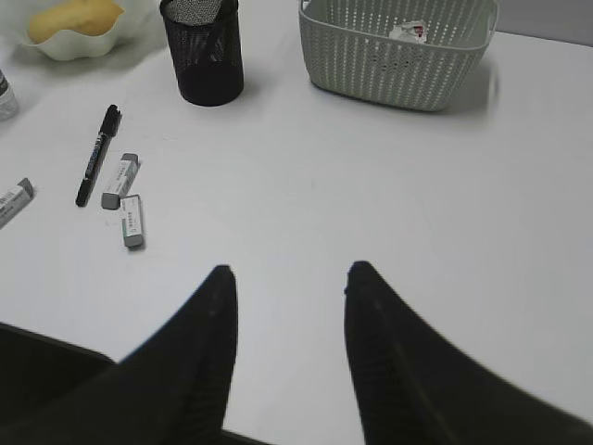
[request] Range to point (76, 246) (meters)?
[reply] 0.393
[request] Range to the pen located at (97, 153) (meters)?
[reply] 0.452
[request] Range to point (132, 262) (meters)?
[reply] 0.383
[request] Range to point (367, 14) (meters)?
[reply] 0.573
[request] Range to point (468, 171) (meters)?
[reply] 0.452
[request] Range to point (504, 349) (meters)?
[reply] 0.340
